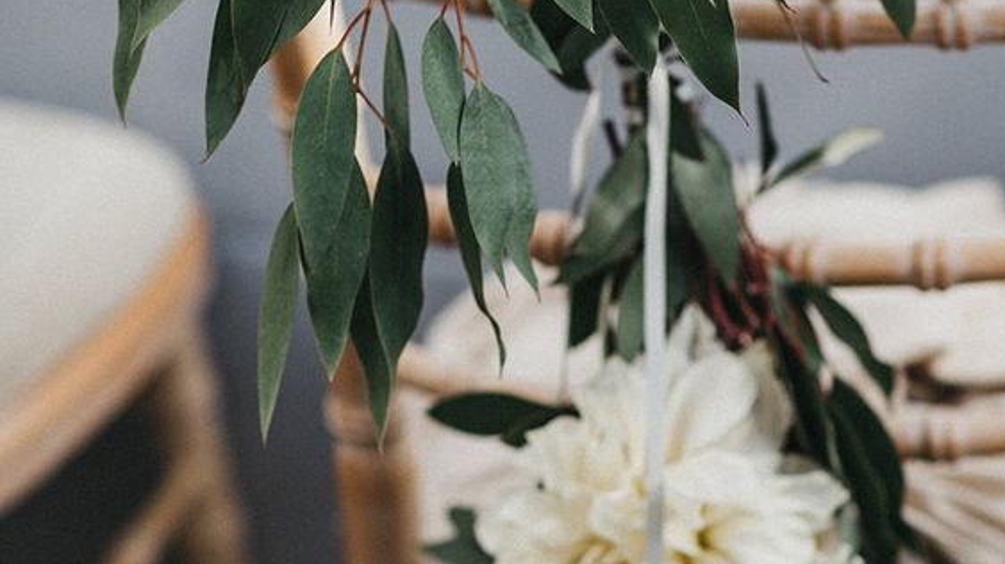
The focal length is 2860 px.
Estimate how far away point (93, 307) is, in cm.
178.5
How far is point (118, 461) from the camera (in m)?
2.171
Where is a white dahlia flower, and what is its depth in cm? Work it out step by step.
Position in the image: (705, 513)
Opposite edges: (481, 545), (838, 484)
Apparent size = sqrt((838 - 481)^2 + (545 - 484)^2) = 362 px
Actual size ≈ 14.8 cm
Depth = focal length * actual size / apparent size = 2860 * 14.8 / 362 = 116.9 cm
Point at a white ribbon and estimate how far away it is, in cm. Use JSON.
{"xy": [654, 345], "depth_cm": 114.2}
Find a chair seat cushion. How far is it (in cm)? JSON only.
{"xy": [966, 345], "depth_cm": 148.6}
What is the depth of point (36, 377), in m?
1.733
